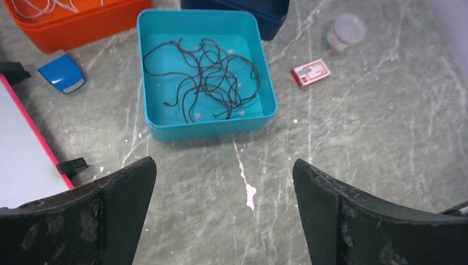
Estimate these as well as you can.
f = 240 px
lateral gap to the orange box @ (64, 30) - left: 0.226 m
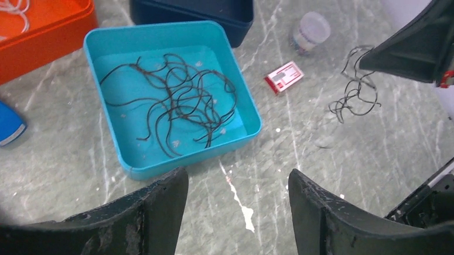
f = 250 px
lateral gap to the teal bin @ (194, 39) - left: 0.080 m
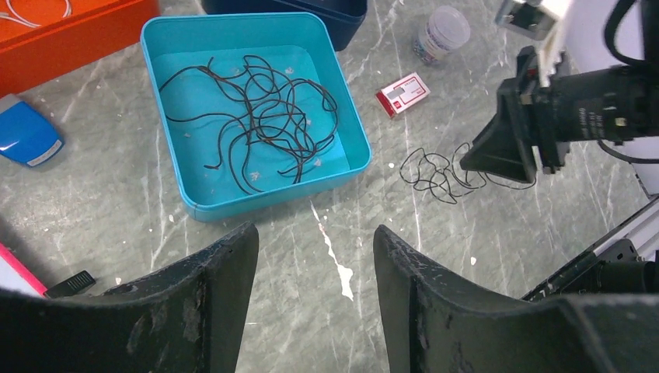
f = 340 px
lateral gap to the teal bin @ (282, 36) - left: 0.050 m
